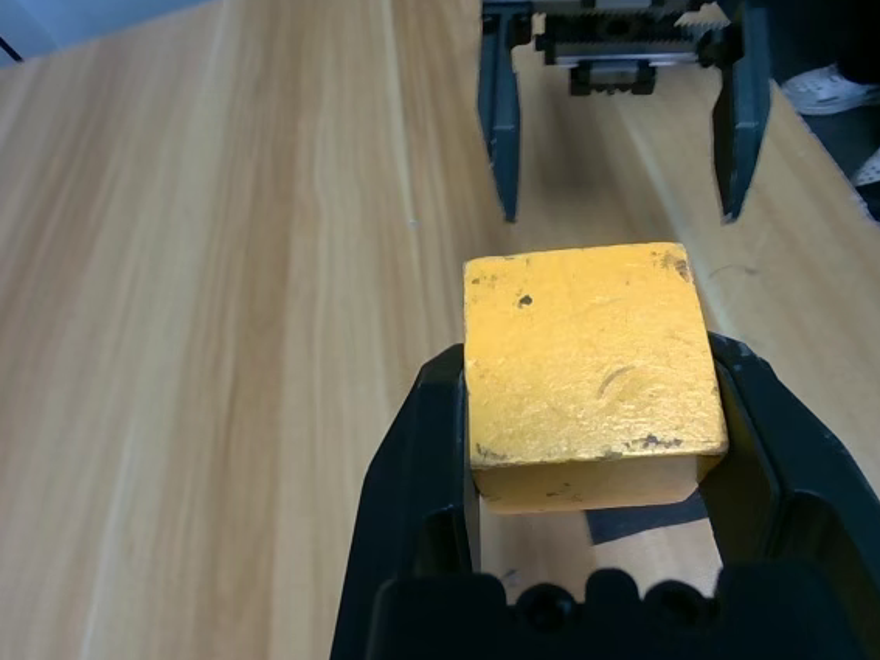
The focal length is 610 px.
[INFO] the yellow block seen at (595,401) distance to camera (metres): 0.096
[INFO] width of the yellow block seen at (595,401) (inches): 1.6
